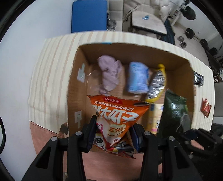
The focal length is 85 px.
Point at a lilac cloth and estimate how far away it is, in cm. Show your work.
Pixel: (109, 75)
Edge pixels: (109, 55), (112, 90)
Span in the image = √((112 - 109)² + (90 - 55)²) = 35 px
Physical span ≈ 9.2 cm
Depth = focal length × physical span / span in the image = 85 × 9.2 / 35 = 22.3 cm
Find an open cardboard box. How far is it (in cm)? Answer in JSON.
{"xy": [78, 78], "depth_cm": 19.2}
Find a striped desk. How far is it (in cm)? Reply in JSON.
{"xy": [48, 69], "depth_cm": 27.0}
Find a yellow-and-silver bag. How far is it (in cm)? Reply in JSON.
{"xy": [157, 83], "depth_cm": 22.2}
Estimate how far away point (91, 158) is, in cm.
24.5
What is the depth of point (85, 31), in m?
0.497
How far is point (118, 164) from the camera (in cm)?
24.2
